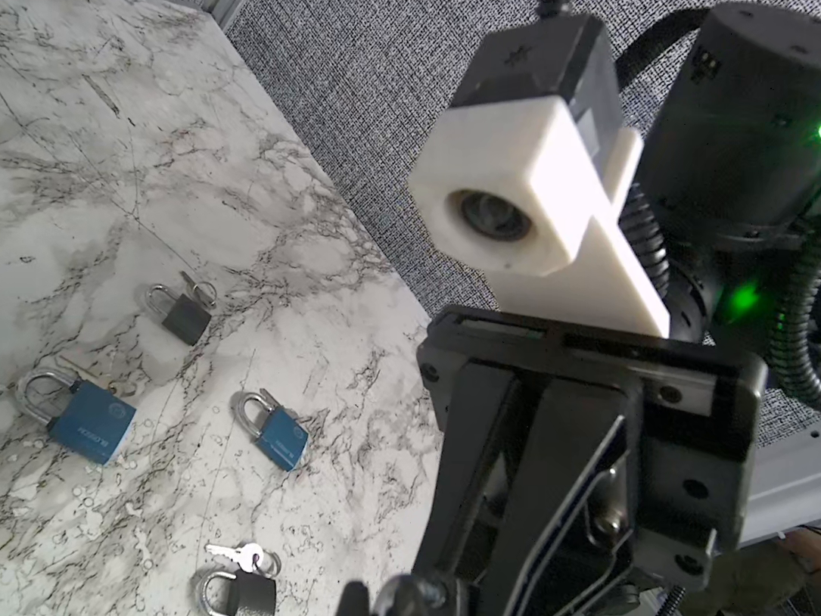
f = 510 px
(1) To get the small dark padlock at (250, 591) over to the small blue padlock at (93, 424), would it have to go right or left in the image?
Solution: left
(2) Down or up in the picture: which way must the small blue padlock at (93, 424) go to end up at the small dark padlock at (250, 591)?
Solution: down
